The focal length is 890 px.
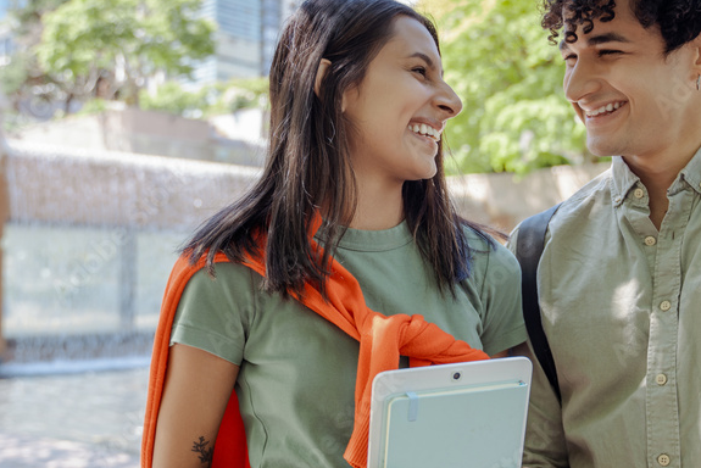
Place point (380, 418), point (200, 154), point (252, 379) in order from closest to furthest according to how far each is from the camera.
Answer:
point (380, 418)
point (252, 379)
point (200, 154)

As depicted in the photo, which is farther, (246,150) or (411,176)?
(246,150)

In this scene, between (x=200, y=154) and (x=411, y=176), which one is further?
(x=200, y=154)

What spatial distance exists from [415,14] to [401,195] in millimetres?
318

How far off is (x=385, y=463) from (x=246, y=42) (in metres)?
69.3

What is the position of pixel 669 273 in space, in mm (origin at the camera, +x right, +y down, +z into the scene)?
(531, 66, 1446)

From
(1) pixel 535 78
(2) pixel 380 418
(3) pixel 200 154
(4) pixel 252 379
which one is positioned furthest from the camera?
(3) pixel 200 154

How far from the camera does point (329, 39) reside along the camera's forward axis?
149cm

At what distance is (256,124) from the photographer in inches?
1171

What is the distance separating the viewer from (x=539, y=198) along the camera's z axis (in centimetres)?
1665

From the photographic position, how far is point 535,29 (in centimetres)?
1466

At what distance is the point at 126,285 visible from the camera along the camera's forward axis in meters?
16.7

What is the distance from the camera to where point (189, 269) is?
135 centimetres

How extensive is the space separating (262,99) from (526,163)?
2480 centimetres

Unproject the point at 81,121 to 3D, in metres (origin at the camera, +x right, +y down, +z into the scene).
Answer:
(-6.71, -2.80, 22.63)

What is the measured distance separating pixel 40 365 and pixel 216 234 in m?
13.1

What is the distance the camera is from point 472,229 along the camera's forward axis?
168 centimetres

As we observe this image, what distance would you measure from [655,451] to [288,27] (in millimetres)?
938

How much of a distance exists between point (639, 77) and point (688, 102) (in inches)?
4.1

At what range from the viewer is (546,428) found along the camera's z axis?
154 cm

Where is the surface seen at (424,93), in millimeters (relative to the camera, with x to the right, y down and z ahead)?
(124, -232, 1474)

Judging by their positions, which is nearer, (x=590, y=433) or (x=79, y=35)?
(x=590, y=433)

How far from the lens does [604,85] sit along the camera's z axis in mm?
1520
